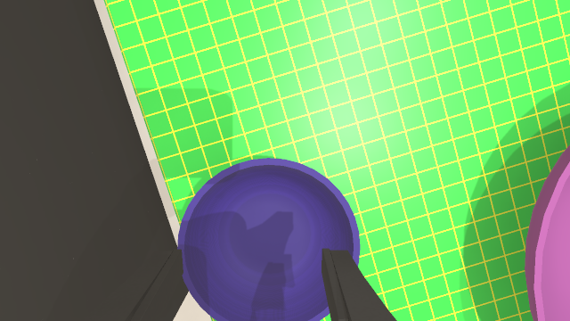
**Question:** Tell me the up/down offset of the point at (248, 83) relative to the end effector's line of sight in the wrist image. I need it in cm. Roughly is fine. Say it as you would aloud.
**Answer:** Up: six centimetres

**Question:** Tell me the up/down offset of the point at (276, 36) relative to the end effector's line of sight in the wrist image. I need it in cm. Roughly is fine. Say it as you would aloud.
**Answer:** Up: eight centimetres

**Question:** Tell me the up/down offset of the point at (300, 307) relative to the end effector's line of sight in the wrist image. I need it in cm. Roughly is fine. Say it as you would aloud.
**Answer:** Down: five centimetres

